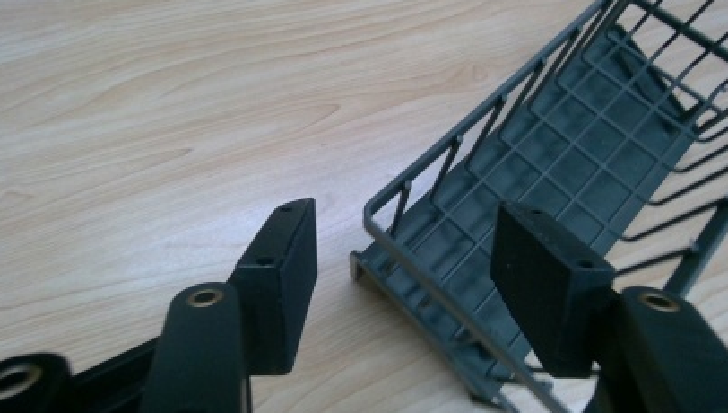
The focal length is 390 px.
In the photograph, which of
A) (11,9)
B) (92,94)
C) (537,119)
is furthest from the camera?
(11,9)

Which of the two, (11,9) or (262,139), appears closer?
(262,139)

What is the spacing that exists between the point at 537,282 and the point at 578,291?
11 mm

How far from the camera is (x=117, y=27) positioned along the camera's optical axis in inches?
10.92

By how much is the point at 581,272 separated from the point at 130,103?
0.28 metres

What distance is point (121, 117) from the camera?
250 millimetres

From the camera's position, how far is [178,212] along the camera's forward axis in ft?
0.75

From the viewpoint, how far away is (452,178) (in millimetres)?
220

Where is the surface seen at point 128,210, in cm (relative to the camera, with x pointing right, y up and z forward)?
(-13.8, -0.3, 22.8)

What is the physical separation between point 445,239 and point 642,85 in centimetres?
16.3

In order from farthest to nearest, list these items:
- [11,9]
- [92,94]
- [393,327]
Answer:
1. [11,9]
2. [92,94]
3. [393,327]

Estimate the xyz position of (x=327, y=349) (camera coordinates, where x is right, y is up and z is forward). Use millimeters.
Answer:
(-19, -75, 206)

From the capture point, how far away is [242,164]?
24.3cm

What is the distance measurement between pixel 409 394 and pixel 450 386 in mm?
22

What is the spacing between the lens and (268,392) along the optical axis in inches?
7.75

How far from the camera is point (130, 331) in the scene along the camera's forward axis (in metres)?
0.20

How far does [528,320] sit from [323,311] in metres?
0.14

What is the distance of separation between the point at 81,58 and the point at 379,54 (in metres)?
0.20

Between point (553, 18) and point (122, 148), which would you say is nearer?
point (122, 148)

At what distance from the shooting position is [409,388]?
0.20 m

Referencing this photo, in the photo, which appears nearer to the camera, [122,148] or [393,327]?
[393,327]

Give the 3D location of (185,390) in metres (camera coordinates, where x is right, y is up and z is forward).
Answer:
(-0.023, -0.023, 0.049)

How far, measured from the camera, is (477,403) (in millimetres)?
200
